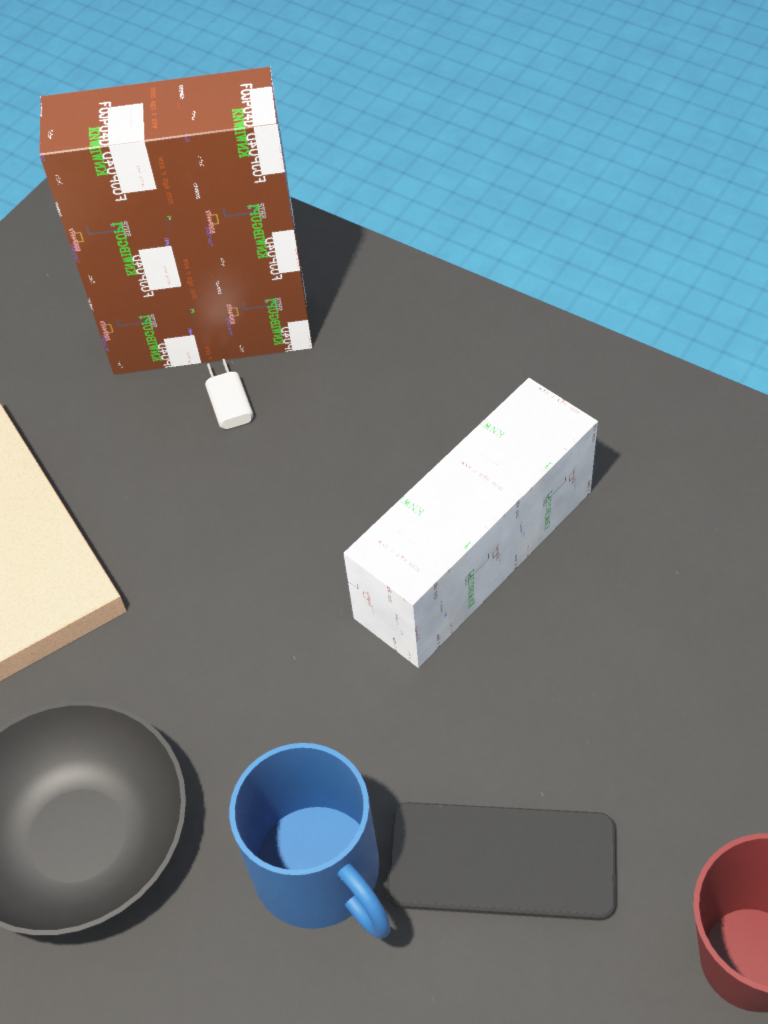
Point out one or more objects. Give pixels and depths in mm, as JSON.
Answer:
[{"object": "bowl", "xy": [83, 815], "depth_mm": 930}, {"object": "mug", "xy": [306, 830], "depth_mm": 915}]

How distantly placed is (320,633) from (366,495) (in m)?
0.121

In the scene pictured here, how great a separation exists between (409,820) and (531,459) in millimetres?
253

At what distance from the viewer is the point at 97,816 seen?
929 mm

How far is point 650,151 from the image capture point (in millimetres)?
2171

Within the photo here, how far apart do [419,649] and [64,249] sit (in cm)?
51.3

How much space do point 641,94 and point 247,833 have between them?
168.8 centimetres

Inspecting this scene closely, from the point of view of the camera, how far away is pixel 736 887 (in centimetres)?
84.7

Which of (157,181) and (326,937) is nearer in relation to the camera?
(326,937)

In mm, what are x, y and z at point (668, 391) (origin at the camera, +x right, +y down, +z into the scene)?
(220, -93, 1102)

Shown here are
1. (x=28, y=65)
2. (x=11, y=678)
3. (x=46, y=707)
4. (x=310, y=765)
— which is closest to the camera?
(x=310, y=765)

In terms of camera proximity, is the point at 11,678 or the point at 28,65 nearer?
the point at 11,678

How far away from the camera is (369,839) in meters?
0.842

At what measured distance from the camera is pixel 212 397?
3.635 ft

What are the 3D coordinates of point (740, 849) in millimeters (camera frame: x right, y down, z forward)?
(204, 193, 814)

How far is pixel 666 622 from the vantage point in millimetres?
988

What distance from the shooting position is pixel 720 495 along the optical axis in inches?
41.14

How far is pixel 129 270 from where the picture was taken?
3.454 feet
